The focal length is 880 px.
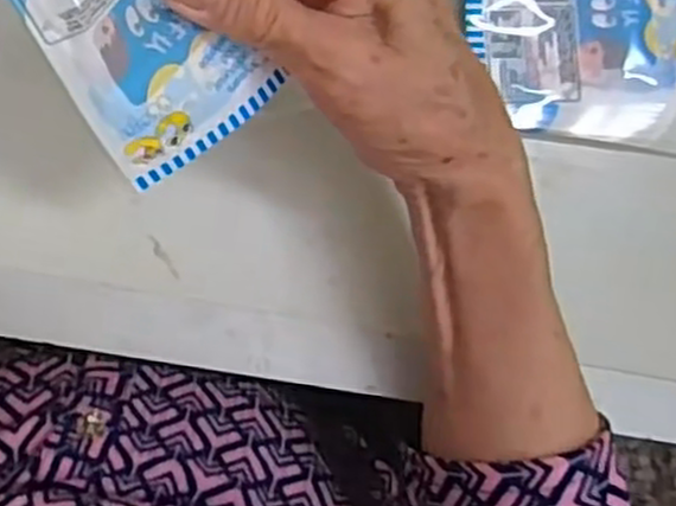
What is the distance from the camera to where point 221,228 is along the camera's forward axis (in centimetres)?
34.2

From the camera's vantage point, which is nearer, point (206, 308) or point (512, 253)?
point (512, 253)

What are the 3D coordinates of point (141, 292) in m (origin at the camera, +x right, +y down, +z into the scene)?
(-0.077, 0.015, 0.345)

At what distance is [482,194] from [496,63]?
0.270 ft

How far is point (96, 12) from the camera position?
22.5 centimetres

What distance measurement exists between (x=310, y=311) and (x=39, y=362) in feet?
0.428

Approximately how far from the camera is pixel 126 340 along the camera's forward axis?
348mm

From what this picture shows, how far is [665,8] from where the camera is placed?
1.149ft

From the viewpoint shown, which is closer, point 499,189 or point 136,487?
point 499,189

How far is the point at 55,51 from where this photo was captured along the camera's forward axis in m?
0.226

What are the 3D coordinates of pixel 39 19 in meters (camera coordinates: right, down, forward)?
(-0.078, -0.061, 0.220)

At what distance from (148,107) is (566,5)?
0.182 metres

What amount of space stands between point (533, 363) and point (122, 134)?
0.156 meters

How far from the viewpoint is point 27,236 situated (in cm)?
33.3

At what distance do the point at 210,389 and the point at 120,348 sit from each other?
0.065m

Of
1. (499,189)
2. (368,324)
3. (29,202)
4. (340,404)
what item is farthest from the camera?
(340,404)

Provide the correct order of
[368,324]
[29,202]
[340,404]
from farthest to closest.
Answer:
[340,404] > [368,324] > [29,202]

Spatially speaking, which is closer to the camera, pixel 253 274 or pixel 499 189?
pixel 499 189

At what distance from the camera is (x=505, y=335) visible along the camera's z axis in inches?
12.04

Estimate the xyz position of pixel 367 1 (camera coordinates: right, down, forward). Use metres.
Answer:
(0.009, -0.073, 0.252)

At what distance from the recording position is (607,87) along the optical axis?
1.154ft

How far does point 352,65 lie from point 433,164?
0.042 metres

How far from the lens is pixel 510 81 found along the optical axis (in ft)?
1.133
